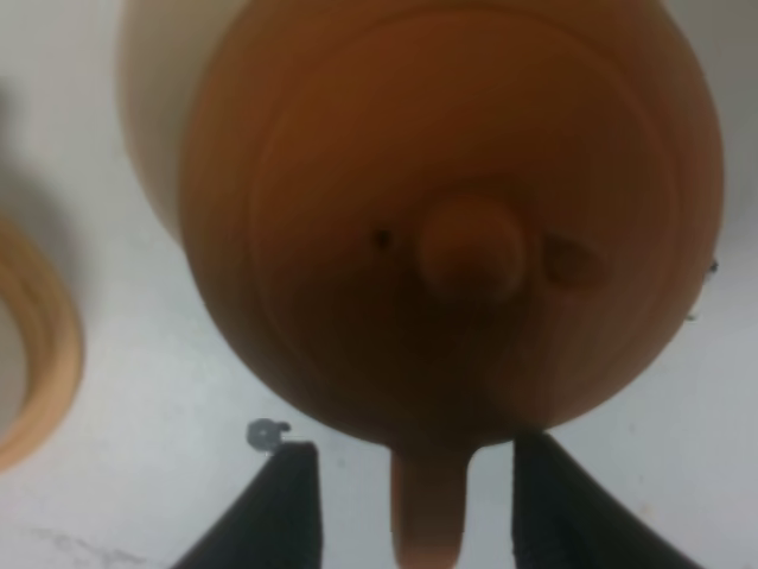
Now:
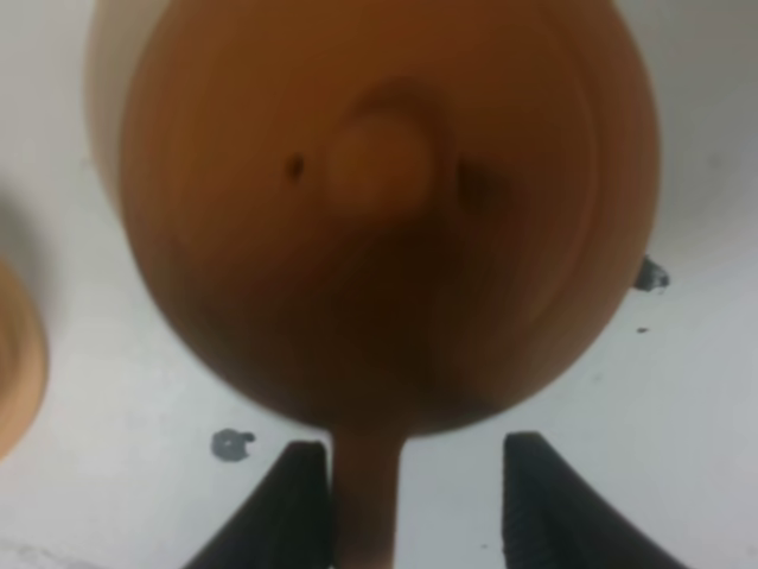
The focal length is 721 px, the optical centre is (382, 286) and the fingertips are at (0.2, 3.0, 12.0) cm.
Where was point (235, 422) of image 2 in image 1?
[270, 413]
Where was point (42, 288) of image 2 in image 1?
[77, 277]
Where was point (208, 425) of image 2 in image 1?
[243, 416]
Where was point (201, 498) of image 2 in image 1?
[235, 489]
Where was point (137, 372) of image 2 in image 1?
[172, 363]
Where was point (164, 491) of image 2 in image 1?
[198, 482]
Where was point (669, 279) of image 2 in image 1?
[717, 267]
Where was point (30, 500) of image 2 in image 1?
[65, 490]
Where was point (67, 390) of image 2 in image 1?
[102, 380]
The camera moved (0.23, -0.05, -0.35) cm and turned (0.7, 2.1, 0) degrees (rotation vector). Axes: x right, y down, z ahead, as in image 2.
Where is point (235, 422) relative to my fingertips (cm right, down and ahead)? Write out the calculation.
In image 1: (270, 413)
Lens distortion: small
Without the rotation = (270, 413) rotated by (-0.7, -2.1, 0) degrees = (242, 423)
Disparity in x = 242 - 235 = 7 px, too small to triangulate
Estimated depth: about 18.0 cm
Right of the camera = (x - centre x) * depth / focal length = (235 - 382) * 18.0 / 721 = -3.7 cm
Down from the camera = (y - centre y) * depth / focal length = (422 - 286) * 18.0 / 721 = 3.4 cm
From the fingertips = (right, down, depth) - fingertips = (-3.7, 3.4, 18.0) - (0.2, 3.0, 12.0) = (-3.9, 0.4, 6.0) cm
Between the fingers? no
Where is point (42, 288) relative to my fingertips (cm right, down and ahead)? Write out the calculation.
In image 1: (77, 277)
Lens distortion: small
Without the rotation = (77, 277) rotated by (-0.7, -2.1, 0) degrees = (45, 286)
Disparity in x = 45 - 42 = 3 px, too small to triangulate
Estimated depth: about 16.9 cm
Right of the camera = (x - centre x) * depth / focal length = (42 - 382) * 16.9 / 721 = -8.0 cm
Down from the camera = (y - centre y) * depth / focal length = (288 - 286) * 16.9 / 721 = 0.0 cm
From the fingertips = (right, down, depth) - fingertips = (-8.0, 0.0, 16.9) - (0.2, 3.0, 12.0) = (-8.2, -3.0, 4.9) cm
Between the fingers? no
